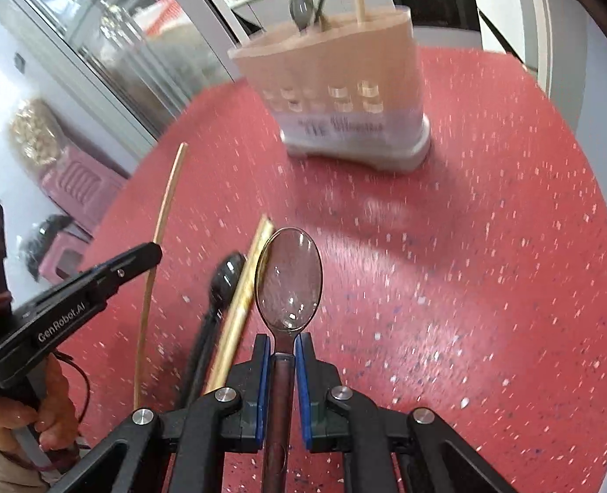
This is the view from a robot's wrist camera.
Q1. Where in the image can you see a spoon?
A1. (x=287, y=277)

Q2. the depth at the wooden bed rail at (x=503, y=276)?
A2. This photo doesn't show any wooden bed rail.

